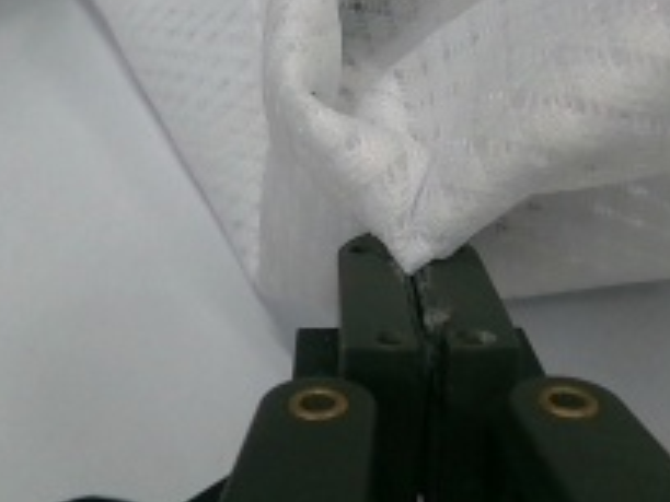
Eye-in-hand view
For this image, is the point at <527, 398> less than 150 millimetres away from the camera?
[A] Yes [B] No
Answer: A
Camera distance of the point at <87, 319>?
[A] 183 millimetres [B] 102 millimetres
Answer: A
Estimate the depth separation of the point at <362, 146> relative to the point at <313, 421>.
[A] 36 millimetres [B] 75 millimetres [C] 156 millimetres
Answer: A
distance from camera to the point at <106, 378>?
[A] 173 millimetres [B] 81 millimetres
Answer: A
Estimate the true distance between the point at <106, 378> and the point at <313, 421>.
[A] 115 millimetres [B] 221 millimetres [C] 31 millimetres [D] 60 millimetres
Answer: A
What distance is the point at <211, 277> from the camera at?
[A] 180 millimetres [B] 587 millimetres [C] 100 millimetres [D] 325 millimetres
Answer: A
Camera-to-point at <149, 385> range?
[A] 109 millimetres [B] 169 millimetres [C] 410 millimetres [D] 263 millimetres
Answer: B
